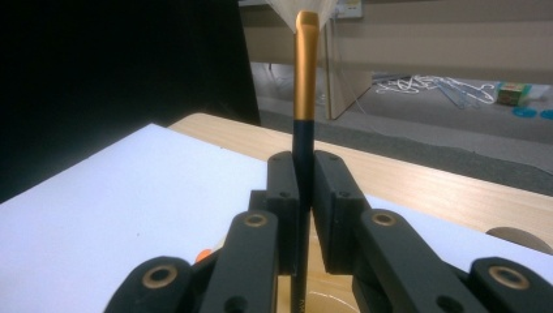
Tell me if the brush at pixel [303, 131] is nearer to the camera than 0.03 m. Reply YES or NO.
NO.
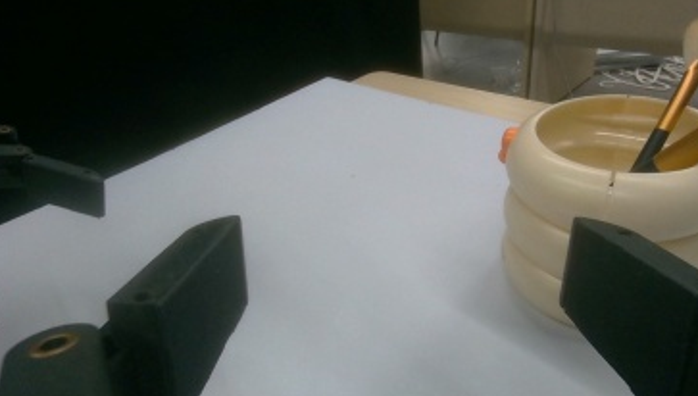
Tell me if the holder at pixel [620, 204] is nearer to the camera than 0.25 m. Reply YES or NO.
YES.
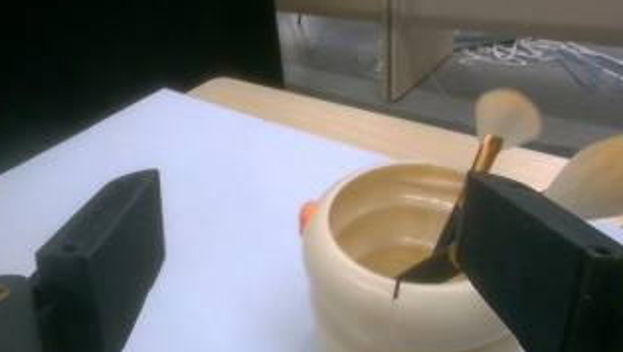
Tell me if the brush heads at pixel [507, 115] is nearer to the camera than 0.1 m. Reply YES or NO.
NO.
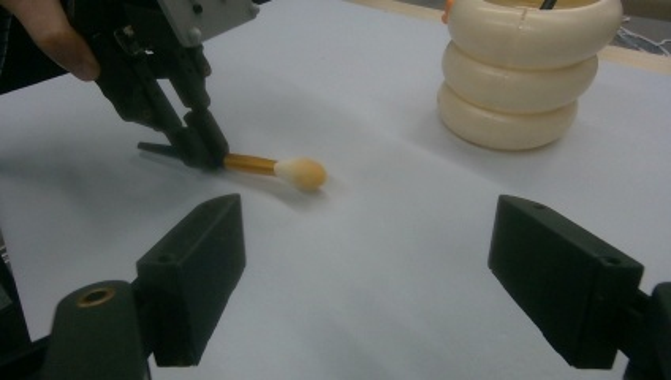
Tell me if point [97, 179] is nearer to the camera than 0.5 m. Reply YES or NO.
YES.
